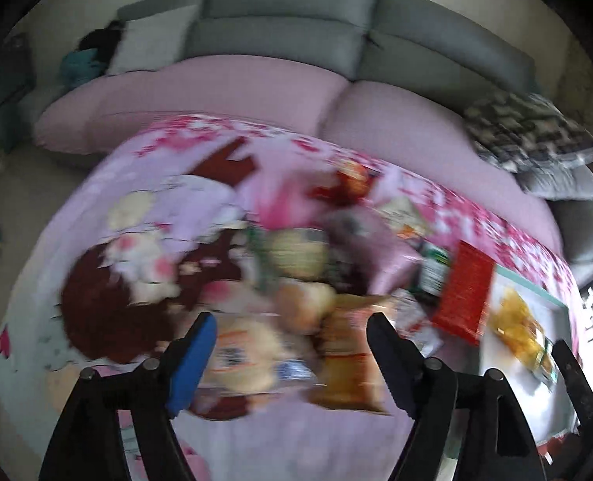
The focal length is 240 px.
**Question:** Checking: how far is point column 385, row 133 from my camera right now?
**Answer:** Estimated at 41.9 cm.

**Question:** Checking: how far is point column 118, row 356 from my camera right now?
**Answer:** Estimated at 15.1 cm.

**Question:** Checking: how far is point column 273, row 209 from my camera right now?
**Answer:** Estimated at 26.1 cm.

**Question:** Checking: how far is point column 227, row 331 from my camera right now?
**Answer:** Estimated at 14.2 cm.

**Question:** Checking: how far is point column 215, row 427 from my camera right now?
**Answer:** Estimated at 13.6 cm.

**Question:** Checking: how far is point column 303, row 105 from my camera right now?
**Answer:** Estimated at 48.7 cm.

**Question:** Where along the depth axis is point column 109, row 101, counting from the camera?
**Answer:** Maybe 50.6 cm.

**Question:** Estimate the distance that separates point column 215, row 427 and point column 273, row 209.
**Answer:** Around 22.1 cm.

